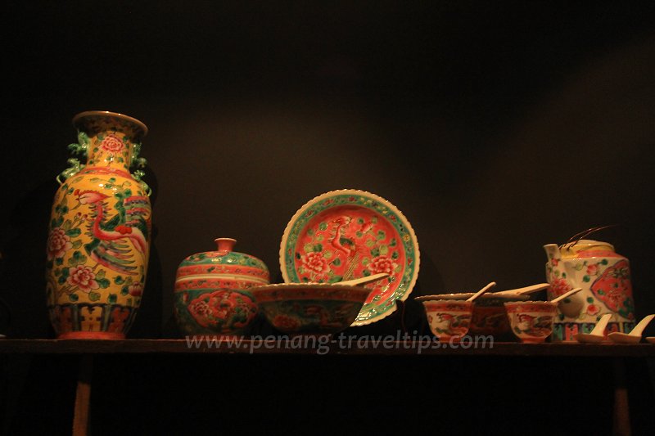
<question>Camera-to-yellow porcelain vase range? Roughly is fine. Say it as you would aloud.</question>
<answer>Four feet</answer>
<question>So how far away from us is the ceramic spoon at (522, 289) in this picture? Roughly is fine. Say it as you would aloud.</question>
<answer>Four feet</answer>
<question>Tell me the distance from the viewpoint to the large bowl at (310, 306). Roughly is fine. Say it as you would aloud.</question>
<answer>Four feet</answer>
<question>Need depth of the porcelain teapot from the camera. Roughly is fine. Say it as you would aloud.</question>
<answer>Four feet</answer>
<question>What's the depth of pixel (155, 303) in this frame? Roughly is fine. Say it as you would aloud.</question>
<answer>Five feet</answer>
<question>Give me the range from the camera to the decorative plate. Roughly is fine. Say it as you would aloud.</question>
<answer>Five feet</answer>
